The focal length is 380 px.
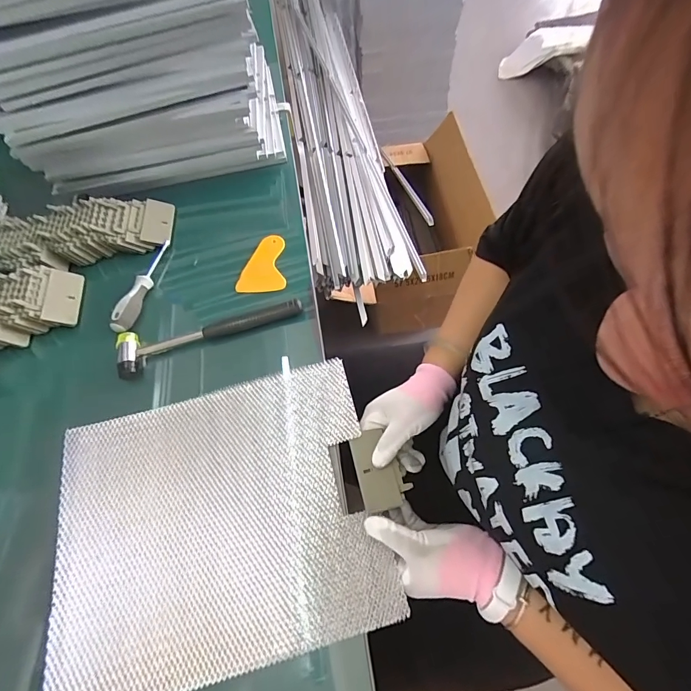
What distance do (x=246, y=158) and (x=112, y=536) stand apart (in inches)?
21.84

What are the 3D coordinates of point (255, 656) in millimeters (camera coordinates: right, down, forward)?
(-80, 280, 358)

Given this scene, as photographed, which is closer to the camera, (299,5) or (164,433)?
(164,433)

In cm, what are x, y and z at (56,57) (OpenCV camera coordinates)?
(-34.7, -34.8, 45.9)

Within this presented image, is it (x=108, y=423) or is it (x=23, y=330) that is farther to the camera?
(x=23, y=330)

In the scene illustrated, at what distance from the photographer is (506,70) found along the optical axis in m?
1.681

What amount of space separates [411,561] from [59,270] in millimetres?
608

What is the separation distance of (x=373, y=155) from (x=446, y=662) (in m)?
0.931

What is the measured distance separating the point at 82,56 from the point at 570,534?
698mm

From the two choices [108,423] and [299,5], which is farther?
[299,5]

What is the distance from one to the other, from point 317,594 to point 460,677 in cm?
30.6

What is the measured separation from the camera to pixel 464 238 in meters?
1.246

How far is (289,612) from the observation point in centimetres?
37.5

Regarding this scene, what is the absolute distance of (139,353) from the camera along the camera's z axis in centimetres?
50.7

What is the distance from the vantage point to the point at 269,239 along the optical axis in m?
0.577

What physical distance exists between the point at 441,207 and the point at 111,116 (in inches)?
36.56

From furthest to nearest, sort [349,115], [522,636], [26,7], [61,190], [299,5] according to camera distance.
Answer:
[299,5]
[349,115]
[61,190]
[26,7]
[522,636]

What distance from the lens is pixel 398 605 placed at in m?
0.376

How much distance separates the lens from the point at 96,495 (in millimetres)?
431

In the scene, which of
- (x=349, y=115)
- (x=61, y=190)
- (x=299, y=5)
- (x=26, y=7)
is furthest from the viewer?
(x=299, y=5)

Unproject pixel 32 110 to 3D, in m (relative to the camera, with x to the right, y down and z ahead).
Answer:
(-0.401, -0.304, 0.493)

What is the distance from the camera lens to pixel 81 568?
402 mm

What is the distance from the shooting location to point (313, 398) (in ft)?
1.528
